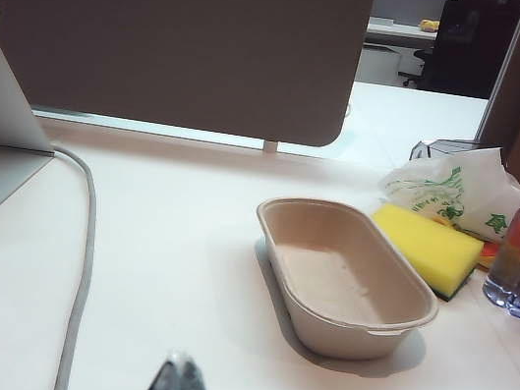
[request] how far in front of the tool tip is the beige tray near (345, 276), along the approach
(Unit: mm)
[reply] About 258 mm.
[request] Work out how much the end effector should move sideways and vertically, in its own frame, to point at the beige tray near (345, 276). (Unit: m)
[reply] Right 0.123 m; down 0.202 m.
